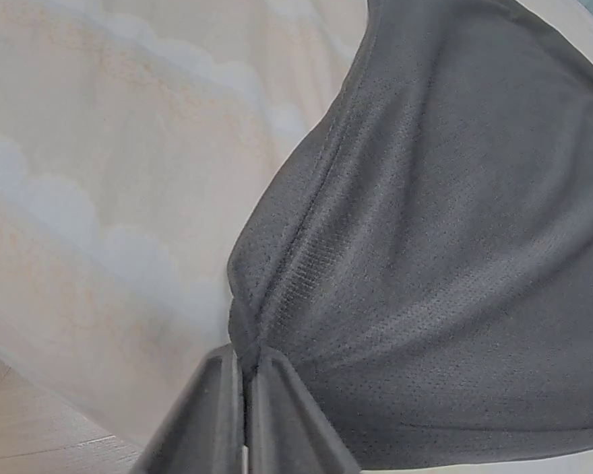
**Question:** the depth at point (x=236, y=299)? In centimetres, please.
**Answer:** 9.9 centimetres.

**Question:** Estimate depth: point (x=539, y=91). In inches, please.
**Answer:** 8.5 inches.

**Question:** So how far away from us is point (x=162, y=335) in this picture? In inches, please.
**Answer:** 3.6 inches.

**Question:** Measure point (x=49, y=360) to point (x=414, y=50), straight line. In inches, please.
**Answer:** 8.4 inches.

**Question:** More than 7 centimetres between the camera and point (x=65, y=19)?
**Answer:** Yes.

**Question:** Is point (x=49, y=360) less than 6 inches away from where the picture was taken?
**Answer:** Yes.

